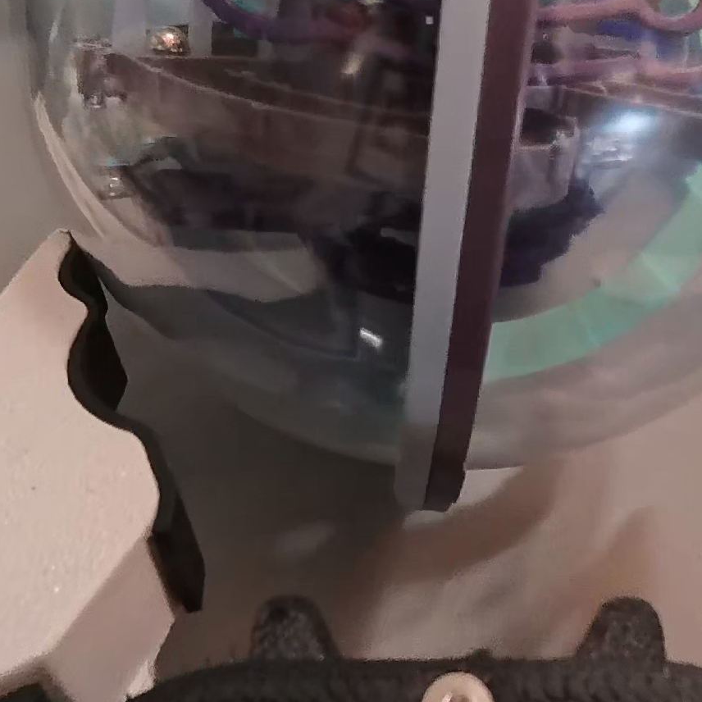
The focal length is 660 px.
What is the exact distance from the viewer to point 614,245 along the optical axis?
0.245 ft

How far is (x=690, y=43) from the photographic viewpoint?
0.069 meters

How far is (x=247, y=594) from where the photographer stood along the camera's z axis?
0.163 m

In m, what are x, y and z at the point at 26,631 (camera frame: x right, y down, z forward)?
(-0.027, 0.024, 0.068)

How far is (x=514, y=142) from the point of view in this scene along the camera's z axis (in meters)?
0.062

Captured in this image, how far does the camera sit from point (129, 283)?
0.104 m

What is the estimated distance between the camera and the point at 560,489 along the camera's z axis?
181 mm

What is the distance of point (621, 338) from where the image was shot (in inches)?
3.30

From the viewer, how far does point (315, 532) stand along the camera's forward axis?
171mm

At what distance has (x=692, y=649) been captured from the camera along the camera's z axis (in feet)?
0.539
